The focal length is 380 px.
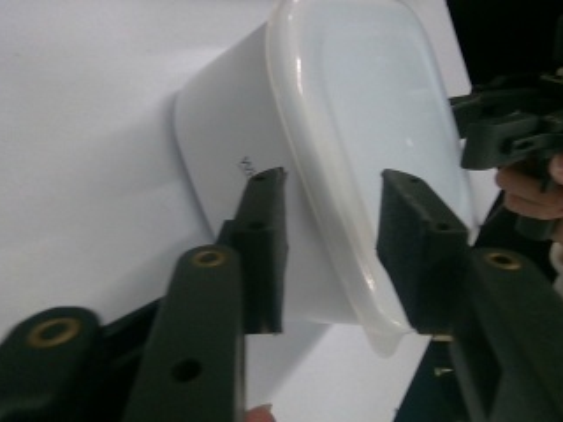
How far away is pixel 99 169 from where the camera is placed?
0.123 meters

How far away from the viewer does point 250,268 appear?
0.236 feet

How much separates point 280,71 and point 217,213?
0.060 meters

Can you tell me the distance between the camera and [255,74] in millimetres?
107

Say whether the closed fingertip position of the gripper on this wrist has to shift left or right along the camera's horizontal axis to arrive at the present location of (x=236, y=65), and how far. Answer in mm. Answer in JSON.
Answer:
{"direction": "left", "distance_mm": 25}

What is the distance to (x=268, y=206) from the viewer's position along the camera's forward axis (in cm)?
7.9

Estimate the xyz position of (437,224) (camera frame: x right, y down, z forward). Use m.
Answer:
(0.029, 0.002, 0.070)

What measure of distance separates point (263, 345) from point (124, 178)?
8.6 cm

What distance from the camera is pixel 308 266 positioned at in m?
0.115

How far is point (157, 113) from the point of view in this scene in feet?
0.467

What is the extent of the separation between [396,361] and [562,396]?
0.216 meters

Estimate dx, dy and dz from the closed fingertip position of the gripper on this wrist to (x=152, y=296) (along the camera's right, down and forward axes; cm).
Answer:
(-5.5, 3.3, 2.1)

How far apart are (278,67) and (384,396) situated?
0.200m

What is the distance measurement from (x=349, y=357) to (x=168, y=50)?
0.555 ft

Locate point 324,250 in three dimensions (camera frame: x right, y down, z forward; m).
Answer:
(0.012, 0.011, 0.105)

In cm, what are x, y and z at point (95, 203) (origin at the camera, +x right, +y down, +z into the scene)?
(-5.7, -0.2, 12.1)

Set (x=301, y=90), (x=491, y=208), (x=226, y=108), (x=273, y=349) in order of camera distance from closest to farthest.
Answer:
(x=301, y=90)
(x=226, y=108)
(x=273, y=349)
(x=491, y=208)

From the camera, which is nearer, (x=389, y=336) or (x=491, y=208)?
(x=389, y=336)

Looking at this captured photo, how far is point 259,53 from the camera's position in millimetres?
108

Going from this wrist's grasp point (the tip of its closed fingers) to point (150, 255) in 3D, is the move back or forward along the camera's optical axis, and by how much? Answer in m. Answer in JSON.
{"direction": "forward", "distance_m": 0.023}

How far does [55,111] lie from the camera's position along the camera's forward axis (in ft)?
0.383

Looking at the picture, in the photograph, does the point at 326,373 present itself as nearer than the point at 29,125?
No

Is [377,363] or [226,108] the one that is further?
[377,363]

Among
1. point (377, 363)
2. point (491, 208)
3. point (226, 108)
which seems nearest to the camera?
point (226, 108)

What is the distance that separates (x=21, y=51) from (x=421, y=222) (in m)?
0.119

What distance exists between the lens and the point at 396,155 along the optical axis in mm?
131

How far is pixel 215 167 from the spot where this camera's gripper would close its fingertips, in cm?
4.1
